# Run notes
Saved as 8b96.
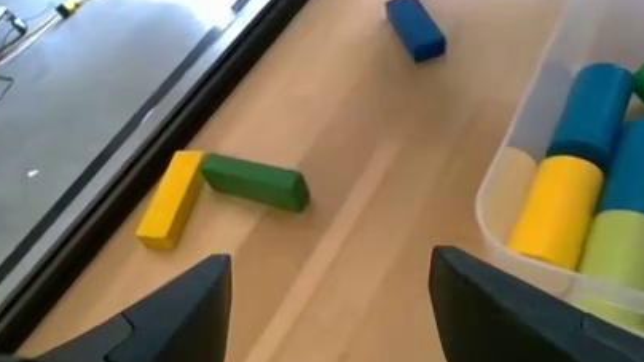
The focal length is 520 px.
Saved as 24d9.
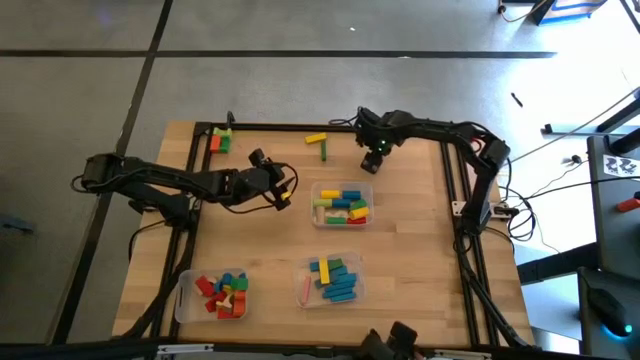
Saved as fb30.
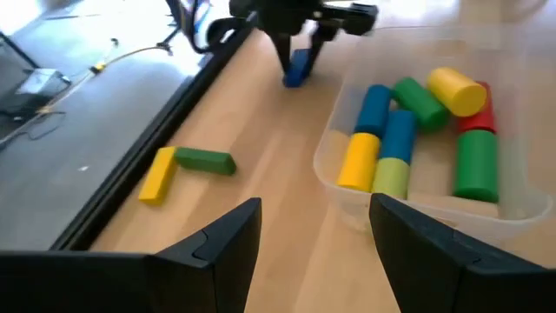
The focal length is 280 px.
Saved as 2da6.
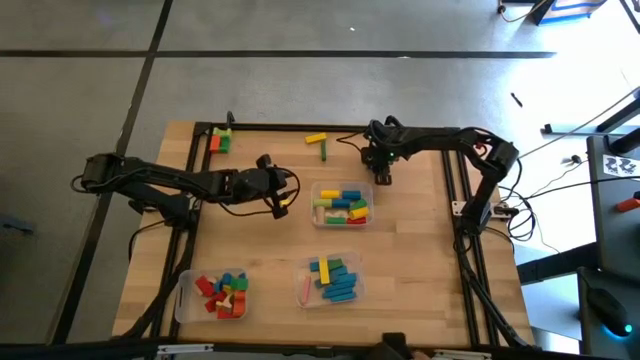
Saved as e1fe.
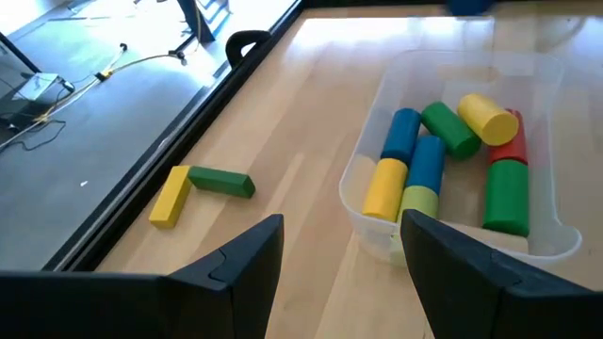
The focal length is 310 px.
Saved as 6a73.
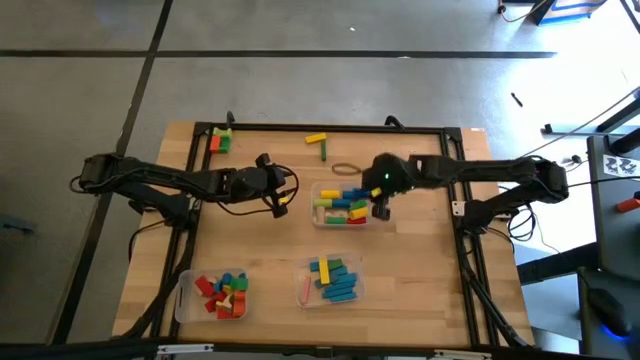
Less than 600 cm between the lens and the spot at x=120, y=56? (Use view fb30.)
Yes.
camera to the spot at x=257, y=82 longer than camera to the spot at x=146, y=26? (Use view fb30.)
No.
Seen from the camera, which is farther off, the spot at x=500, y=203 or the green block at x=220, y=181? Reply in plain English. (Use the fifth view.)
Between the green block at x=220, y=181 and the spot at x=500, y=203, the one that lies farther from the camera is the green block at x=220, y=181.
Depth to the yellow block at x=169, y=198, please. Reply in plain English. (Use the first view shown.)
The estimated depth of the yellow block at x=169, y=198 from the camera is 34.7 cm.
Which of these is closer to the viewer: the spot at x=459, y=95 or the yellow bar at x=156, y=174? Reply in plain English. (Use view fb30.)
Depth-wise, of the spot at x=459, y=95 and the yellow bar at x=156, y=174, the nearer is the spot at x=459, y=95.
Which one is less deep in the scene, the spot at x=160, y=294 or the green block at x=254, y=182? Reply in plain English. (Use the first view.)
Weighing the spot at x=160, y=294 against the green block at x=254, y=182 for camera distance, the nearer is the spot at x=160, y=294.
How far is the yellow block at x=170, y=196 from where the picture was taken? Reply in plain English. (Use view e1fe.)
Measured from the camera, the yellow block at x=170, y=196 is 34.0 cm away.
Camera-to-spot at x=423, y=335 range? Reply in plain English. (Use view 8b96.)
In camera coordinates, the spot at x=423, y=335 has a depth of 26.2 cm.
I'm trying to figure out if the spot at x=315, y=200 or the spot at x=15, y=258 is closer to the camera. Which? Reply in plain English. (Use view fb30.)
Of the spot at x=15, y=258 and the spot at x=315, y=200, the one nearer the lens is the spot at x=15, y=258.
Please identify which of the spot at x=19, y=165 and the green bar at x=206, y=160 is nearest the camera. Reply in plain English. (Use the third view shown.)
When the spot at x=19, y=165 and the green bar at x=206, y=160 are compared by distance to the camera, the closer is the green bar at x=206, y=160.
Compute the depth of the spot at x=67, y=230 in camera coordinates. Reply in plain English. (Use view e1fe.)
Looking through the camera, the spot at x=67, y=230 is about 158.6 cm away.
